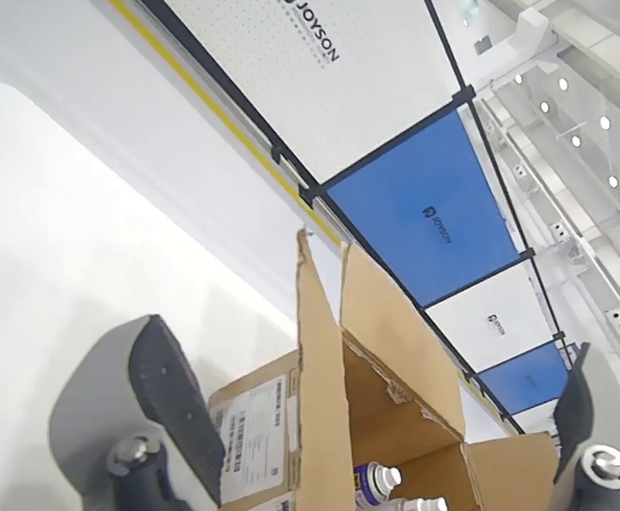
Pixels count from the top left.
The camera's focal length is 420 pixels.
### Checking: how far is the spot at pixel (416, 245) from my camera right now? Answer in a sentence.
Seen from the camera, the spot at pixel (416, 245) lies at a depth of 10.0 ft.

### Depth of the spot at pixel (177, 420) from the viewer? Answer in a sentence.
Looking through the camera, the spot at pixel (177, 420) is about 0.3 ft away.

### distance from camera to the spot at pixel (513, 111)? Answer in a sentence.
The distance from the camera to the spot at pixel (513, 111) comes out to 24.5 ft.

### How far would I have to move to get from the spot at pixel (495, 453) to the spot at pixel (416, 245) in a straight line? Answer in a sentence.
The distance separating the spot at pixel (495, 453) and the spot at pixel (416, 245) is roughly 8.7 ft.

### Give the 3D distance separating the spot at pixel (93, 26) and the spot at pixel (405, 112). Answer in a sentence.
Going straight from the spot at pixel (93, 26) to the spot at pixel (405, 112) covers 4.9 ft.

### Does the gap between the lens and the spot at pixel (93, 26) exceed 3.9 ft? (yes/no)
Yes.

